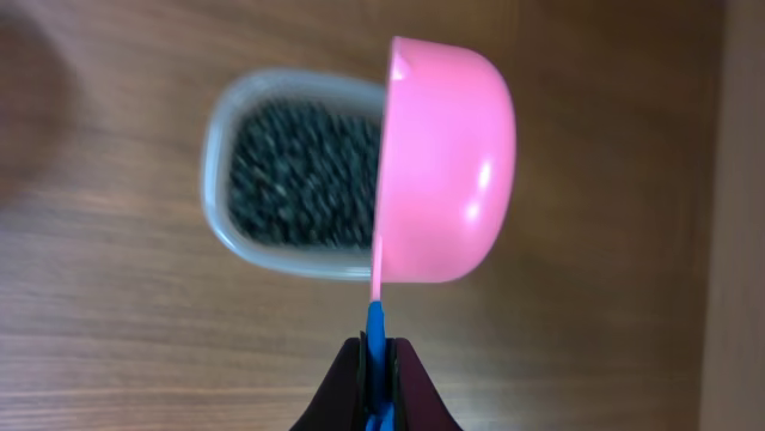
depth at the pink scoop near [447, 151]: 0.09 meters.
